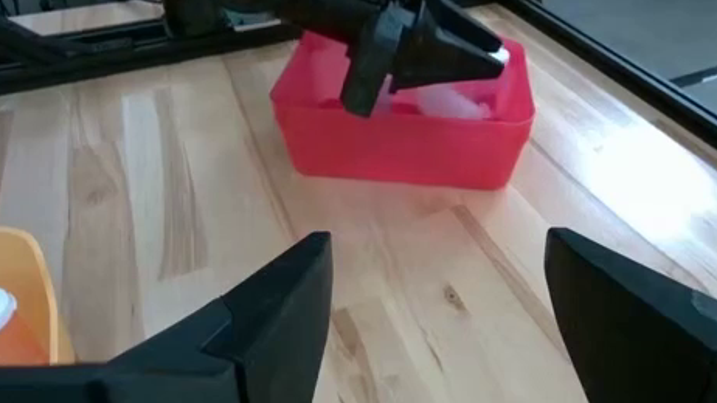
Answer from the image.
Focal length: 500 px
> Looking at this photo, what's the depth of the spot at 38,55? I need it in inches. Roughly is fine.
Its depth is about 19 in.
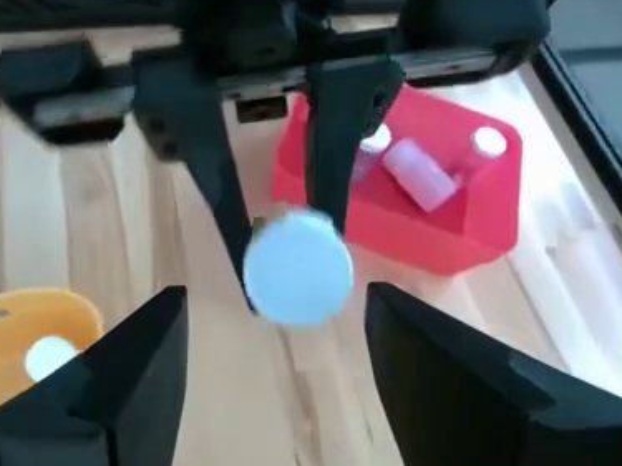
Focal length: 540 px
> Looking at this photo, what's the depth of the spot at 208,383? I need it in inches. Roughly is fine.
Its depth is about 14 in.
